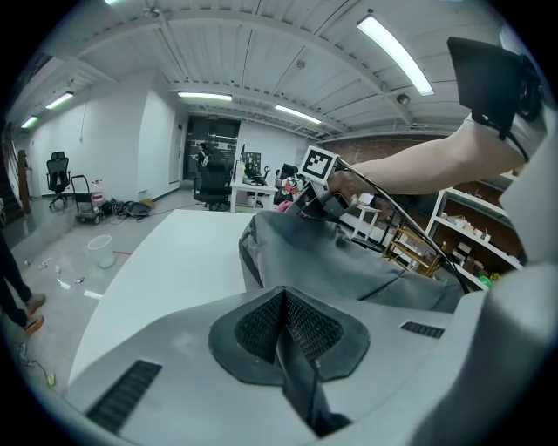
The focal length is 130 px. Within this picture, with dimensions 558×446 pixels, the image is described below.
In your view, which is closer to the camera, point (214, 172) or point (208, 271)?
point (208, 271)

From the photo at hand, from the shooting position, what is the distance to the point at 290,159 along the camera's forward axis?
4805mm

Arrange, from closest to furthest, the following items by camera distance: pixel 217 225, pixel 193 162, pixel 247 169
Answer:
pixel 217 225 → pixel 247 169 → pixel 193 162

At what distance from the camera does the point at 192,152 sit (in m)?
3.786

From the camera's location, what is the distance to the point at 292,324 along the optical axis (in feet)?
0.300

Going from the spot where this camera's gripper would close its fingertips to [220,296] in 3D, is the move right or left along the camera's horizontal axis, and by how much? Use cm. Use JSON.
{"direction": "left", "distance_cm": 11.7}

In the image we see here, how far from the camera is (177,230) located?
348 millimetres

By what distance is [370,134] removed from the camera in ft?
8.569

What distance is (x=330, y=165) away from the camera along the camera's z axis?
0.810 feet

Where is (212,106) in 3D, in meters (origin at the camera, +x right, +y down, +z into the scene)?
(-2.097, -3.455, 2.909)

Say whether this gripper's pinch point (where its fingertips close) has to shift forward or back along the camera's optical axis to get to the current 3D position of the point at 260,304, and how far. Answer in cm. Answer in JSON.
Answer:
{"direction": "back", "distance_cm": 2.5}

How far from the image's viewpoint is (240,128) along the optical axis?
3915 millimetres

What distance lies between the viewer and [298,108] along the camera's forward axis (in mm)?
2763

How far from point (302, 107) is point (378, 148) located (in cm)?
217.9

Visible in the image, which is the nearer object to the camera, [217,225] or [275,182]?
[217,225]

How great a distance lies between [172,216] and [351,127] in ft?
15.644

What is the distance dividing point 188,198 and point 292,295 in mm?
3967

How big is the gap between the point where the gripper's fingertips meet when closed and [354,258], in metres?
0.213

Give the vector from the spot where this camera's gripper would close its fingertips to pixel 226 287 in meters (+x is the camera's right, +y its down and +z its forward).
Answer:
(-0.114, 0.071, 0.112)

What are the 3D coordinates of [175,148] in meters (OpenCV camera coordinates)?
(-3.213, -2.219, 3.021)

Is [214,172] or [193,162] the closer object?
[214,172]

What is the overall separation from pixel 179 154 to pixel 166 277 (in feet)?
16.357

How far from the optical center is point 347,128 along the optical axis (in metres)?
3.341

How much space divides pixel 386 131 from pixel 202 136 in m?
5.454

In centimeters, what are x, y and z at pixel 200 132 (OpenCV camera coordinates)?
(-285.0, -309.5, 361.4)

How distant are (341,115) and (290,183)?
8.438 feet

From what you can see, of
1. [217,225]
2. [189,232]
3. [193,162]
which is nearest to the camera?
[189,232]
